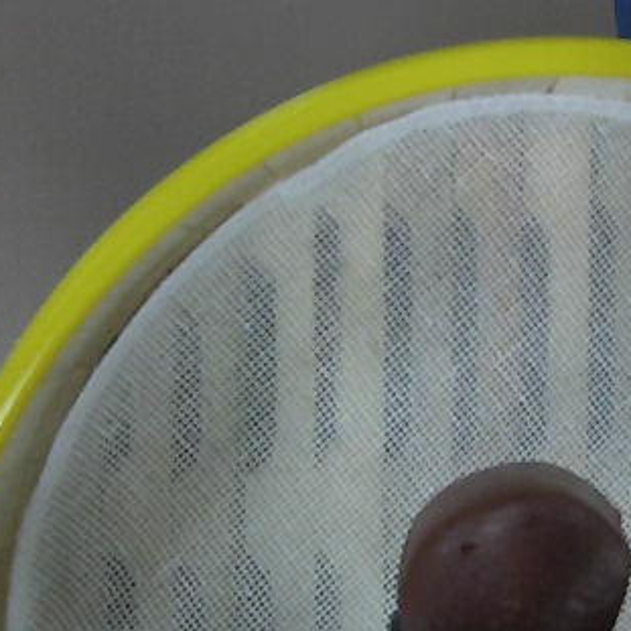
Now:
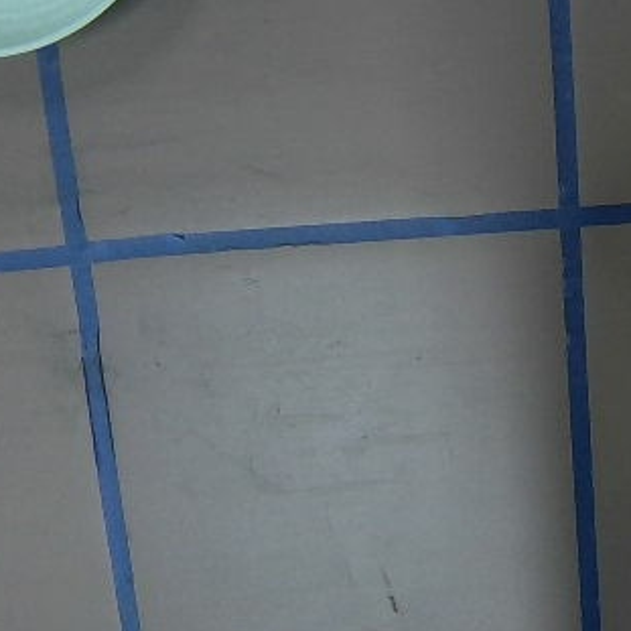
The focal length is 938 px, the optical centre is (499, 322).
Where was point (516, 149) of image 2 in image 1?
out of view
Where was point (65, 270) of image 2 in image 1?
out of view
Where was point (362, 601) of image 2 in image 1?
out of view
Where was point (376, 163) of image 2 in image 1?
out of view
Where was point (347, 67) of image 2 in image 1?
out of view
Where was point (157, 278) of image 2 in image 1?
out of view
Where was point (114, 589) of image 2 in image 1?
out of view
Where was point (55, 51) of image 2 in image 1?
out of view
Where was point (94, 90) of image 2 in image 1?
out of view
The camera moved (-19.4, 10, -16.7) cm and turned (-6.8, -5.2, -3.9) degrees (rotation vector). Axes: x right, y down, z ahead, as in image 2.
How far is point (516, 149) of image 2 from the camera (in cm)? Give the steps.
In image 1: out of view, so can't triangulate
Estimated depth: about 45.3 cm
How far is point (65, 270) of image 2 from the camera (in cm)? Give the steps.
In image 1: out of view, so can't triangulate
Estimated depth: about 46.0 cm
